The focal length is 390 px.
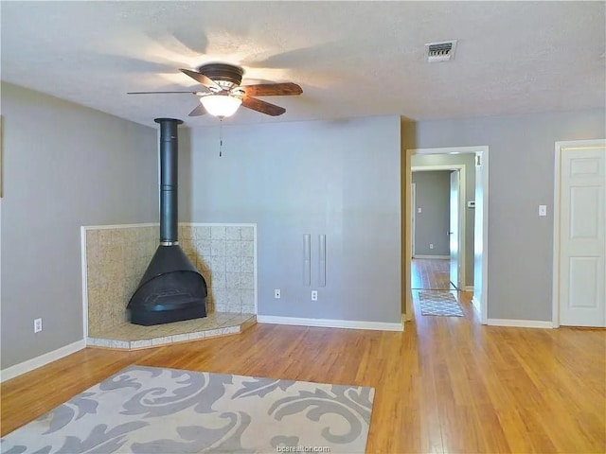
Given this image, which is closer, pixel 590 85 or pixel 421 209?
pixel 590 85

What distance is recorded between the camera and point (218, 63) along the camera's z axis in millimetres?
2703

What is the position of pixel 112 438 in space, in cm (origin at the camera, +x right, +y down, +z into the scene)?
(-112, 124, 230)

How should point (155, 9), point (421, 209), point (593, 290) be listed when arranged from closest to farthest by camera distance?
1. point (155, 9)
2. point (593, 290)
3. point (421, 209)

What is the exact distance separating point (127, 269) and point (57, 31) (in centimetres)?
282

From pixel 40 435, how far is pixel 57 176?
7.26 feet

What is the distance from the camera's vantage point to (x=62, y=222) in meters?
3.64

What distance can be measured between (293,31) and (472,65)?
1382 mm

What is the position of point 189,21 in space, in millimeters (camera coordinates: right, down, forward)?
(-608, -1107, 2119)

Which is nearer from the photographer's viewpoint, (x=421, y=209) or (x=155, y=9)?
(x=155, y=9)

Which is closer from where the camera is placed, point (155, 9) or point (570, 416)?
point (155, 9)

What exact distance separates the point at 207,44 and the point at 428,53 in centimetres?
140

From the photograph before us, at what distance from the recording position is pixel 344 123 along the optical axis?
4.52m

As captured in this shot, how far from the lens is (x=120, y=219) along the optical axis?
14.4ft

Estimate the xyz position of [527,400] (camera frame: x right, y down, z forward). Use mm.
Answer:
(1561, 1206, 2736)

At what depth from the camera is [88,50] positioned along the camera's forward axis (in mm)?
2502

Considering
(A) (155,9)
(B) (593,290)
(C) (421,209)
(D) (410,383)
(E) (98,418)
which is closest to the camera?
(A) (155,9)

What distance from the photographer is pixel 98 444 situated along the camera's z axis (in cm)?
225

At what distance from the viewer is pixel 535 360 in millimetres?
3461

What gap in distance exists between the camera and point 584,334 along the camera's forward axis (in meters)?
4.20

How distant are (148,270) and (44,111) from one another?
1.88 metres

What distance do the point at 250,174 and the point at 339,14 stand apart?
2948 mm

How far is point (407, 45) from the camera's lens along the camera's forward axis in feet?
8.00
